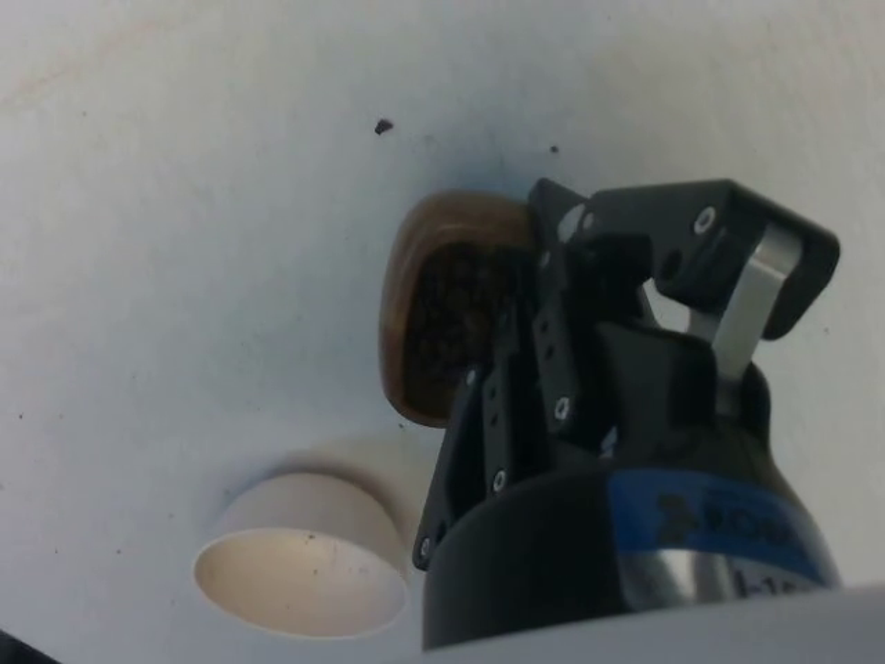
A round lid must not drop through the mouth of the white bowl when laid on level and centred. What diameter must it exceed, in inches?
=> 4.5
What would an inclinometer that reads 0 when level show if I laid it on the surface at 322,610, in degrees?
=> 85
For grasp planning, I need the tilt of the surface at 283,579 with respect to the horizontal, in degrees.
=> 70
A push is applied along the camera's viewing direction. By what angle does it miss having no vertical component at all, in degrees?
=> 45
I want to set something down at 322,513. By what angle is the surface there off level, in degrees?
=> 70
